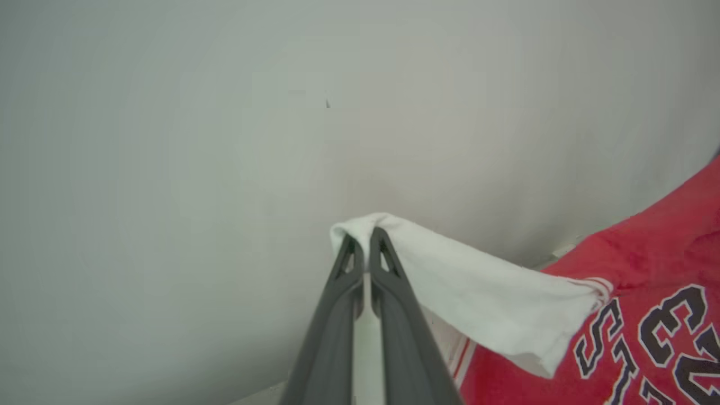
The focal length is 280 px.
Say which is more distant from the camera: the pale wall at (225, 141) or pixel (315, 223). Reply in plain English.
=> Farther: pixel (315, 223)
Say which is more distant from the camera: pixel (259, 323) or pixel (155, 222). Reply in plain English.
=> Farther: pixel (259, 323)
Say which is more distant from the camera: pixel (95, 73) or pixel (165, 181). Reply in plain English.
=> Farther: pixel (165, 181)
